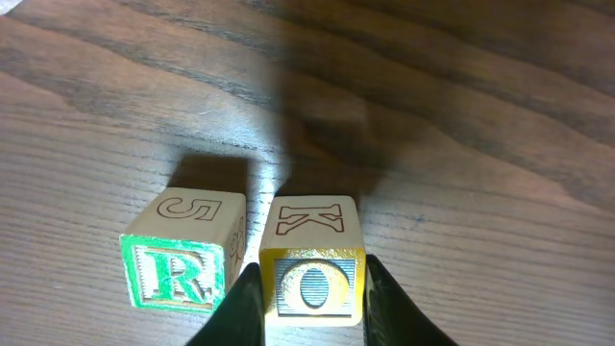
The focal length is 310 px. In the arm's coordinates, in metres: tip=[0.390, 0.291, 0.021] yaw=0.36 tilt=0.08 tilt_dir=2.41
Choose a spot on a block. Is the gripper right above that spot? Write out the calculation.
Block: pixel (183, 241)
Going straight down, the gripper lands at: (303, 286)
Offset right in the picture ≈ -0.034 m
Offset up in the picture ≈ 0.017 m
Picture right, in the arm's axes = (cos(yaw), sin(yaw)) = (cos(0.36), sin(0.36)) = (0.936, 0.352)
Picture up, in the arm's axes = (-sin(yaw), cos(yaw)) = (-0.352, 0.936)
Move = offset right × picture right + offset up × picture up = -0.034 × (0.936, 0.352) + 0.017 × (-0.352, 0.936) = (-0.038, 0.004) m
Target = tip + move = (0.390, 0.291) + (-0.038, 0.004) = (0.352, 0.295) m
Length of the move = √((-0.038)² + 0.004²) = 0.038 m
Lined up (within 0.02 m)? 0.038 ≥ 0.02, so no
